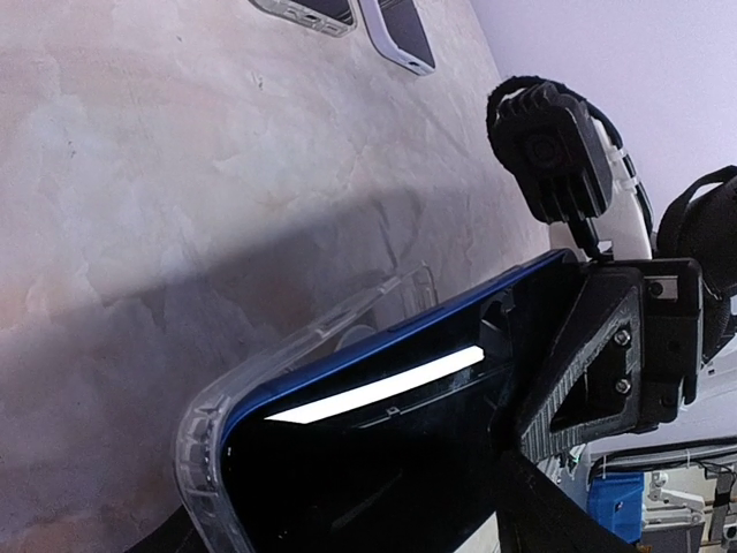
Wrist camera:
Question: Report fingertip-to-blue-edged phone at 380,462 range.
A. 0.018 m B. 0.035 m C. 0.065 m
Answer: A

